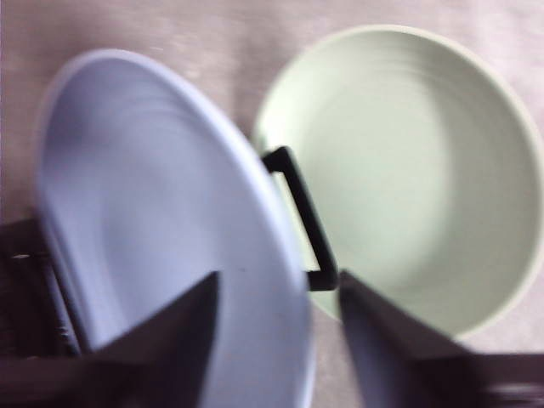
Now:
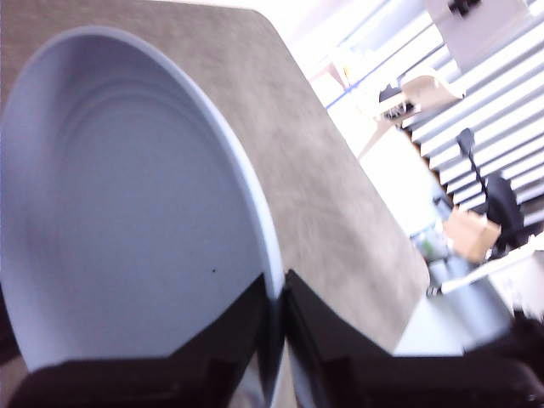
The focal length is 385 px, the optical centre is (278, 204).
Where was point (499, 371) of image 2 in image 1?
on the gripper
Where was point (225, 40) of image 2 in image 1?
out of view
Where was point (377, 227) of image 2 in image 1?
out of view
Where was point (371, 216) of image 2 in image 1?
out of view
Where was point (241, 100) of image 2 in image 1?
[484, 33]
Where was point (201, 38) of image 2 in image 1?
out of view
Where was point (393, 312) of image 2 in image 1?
out of view
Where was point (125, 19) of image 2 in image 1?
out of view
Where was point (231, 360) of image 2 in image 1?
on the gripper
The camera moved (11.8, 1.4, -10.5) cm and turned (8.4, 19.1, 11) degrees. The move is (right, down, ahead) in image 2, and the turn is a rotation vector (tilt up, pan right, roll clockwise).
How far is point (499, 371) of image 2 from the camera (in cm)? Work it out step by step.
In image 1: it moves with the camera, so can't triangulate
Depth ≈ 5.4 cm
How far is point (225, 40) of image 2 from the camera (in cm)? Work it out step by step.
In image 1: out of view, so can't triangulate
Depth ≈ 78.2 cm
